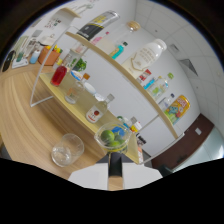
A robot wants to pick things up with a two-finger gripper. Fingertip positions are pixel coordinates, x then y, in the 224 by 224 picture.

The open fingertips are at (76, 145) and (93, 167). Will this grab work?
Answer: No

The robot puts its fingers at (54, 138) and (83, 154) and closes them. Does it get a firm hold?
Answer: Yes

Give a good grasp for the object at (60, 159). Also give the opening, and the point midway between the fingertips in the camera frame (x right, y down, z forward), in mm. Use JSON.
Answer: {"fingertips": [[57, 137], [81, 161]], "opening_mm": 86, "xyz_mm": [-109, 94, 188]}

